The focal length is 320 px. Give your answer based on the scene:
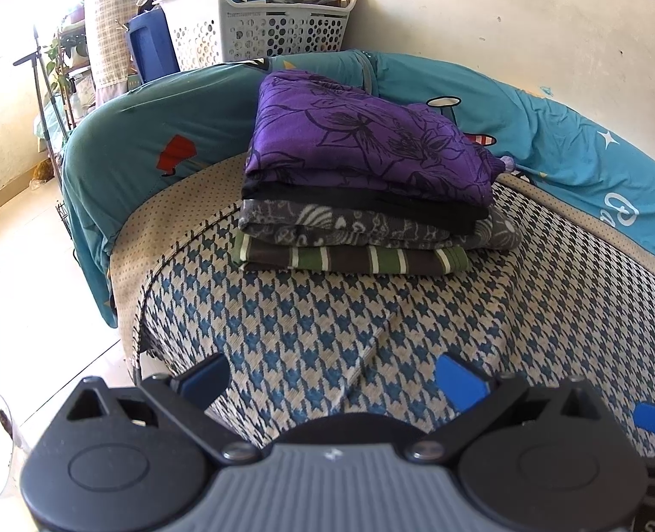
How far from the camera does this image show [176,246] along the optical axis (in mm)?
331

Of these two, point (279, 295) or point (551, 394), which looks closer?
point (551, 394)

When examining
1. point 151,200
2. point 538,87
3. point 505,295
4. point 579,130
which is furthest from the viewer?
point 538,87

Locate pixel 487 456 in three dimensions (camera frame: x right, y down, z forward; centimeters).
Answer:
(3.2, 3.8, 5.0)

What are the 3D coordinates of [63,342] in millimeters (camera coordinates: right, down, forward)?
(-796, 216, 691)

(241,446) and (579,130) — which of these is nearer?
(241,446)

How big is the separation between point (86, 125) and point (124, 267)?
18.5cm

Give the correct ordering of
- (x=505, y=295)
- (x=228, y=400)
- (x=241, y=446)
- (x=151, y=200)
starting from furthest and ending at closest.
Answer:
1. (x=151, y=200)
2. (x=505, y=295)
3. (x=228, y=400)
4. (x=241, y=446)

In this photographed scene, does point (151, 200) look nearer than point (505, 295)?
No

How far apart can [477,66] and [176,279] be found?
697 mm

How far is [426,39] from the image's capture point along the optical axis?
569 mm

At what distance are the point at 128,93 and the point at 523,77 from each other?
701 mm

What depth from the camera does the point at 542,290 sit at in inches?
12.75

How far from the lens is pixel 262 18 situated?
17.62 inches

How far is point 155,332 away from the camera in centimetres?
33.3

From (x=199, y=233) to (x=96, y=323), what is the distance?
27.40 inches

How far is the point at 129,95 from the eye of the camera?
294mm

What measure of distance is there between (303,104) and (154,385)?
28.0cm

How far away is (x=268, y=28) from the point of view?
473mm

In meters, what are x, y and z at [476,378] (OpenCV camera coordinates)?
(0.055, 0.041, 0.103)

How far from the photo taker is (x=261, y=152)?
0.247 metres

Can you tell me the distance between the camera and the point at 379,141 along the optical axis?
280 millimetres

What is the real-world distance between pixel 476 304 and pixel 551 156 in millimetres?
380
